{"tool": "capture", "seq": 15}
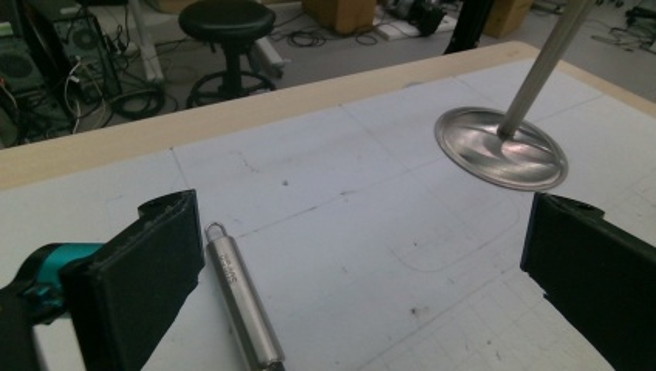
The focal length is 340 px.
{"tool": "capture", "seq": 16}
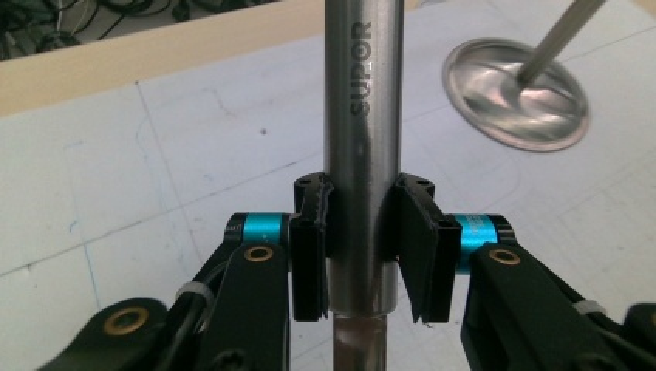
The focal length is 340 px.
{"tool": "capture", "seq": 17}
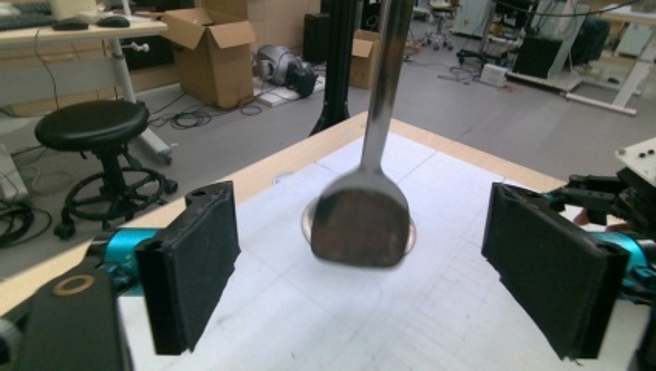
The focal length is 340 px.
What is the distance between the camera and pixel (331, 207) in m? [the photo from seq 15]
Relative to the camera, pixel (331, 207) sits at a depth of 0.3 metres.

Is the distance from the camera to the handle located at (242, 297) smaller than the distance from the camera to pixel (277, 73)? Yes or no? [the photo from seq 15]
yes

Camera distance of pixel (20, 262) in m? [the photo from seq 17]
Looking through the camera, pixel (20, 262) is about 1.1 metres away.

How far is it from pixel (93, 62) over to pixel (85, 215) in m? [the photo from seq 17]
The distance of pixel (93, 62) from pixel (85, 215) is about 0.8 metres.

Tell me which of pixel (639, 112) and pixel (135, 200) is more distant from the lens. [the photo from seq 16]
Looking at pixel (639, 112) and pixel (135, 200), the one further back is pixel (639, 112).

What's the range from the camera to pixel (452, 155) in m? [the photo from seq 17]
The z-distance from the camera to pixel (452, 155) is 0.6 metres.

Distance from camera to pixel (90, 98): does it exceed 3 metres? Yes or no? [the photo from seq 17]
no

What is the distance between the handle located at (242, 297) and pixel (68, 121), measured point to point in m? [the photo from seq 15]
As the crow flies, the handle located at (242, 297) to pixel (68, 121) is 1.4 metres.

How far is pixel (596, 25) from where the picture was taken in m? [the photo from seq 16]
Looking through the camera, pixel (596, 25) is about 0.4 metres away.

